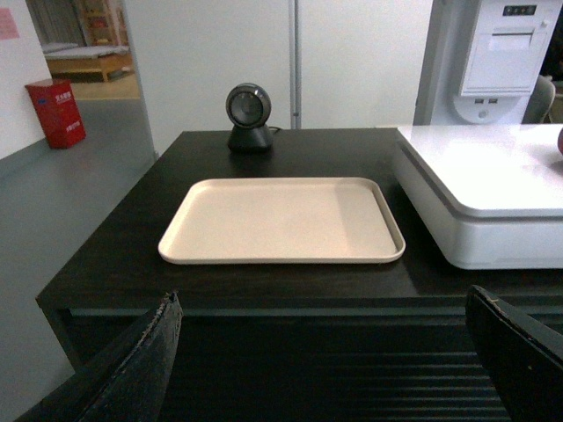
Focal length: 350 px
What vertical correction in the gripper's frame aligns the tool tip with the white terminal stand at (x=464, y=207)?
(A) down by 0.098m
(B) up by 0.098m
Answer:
(A)
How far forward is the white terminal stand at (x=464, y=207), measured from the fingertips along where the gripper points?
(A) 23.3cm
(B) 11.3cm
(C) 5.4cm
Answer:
(A)
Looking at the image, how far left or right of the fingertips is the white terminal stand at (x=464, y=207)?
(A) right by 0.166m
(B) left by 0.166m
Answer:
(A)
